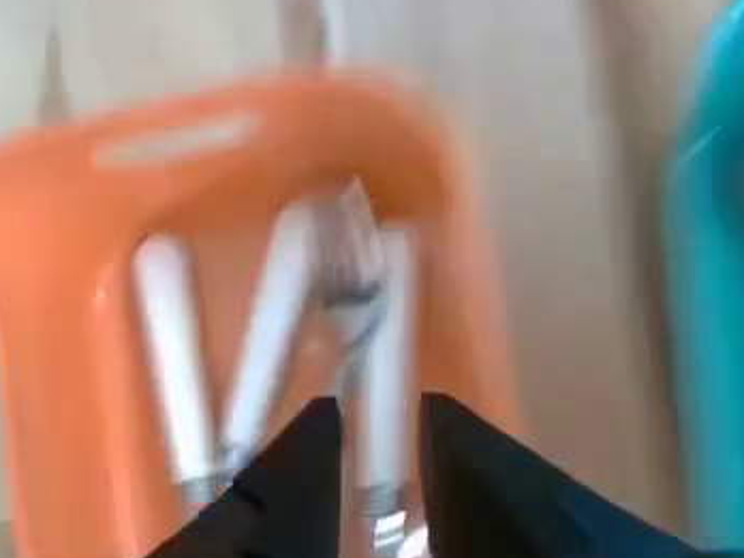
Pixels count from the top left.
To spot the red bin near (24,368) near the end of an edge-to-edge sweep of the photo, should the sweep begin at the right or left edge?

right

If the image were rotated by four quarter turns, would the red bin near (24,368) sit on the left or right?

left

